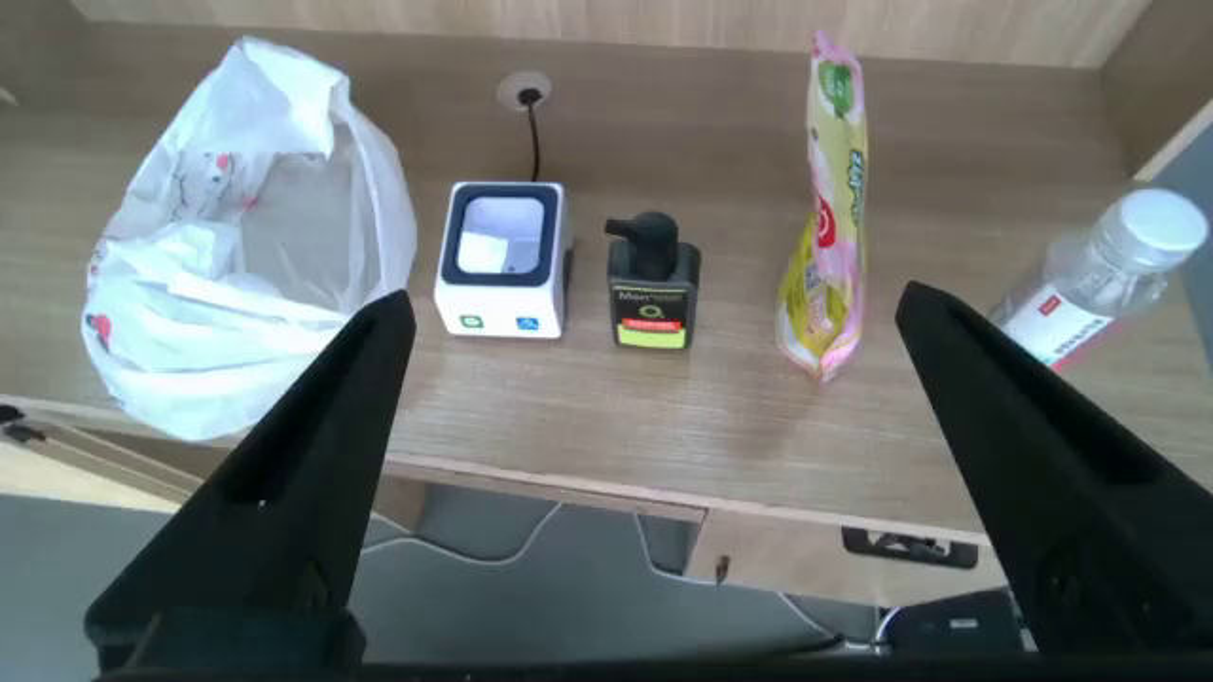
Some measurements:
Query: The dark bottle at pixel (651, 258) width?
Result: About 0.060 metres, judging by the image.
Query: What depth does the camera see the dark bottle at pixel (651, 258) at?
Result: The camera is 0.400 metres from the dark bottle at pixel (651, 258).
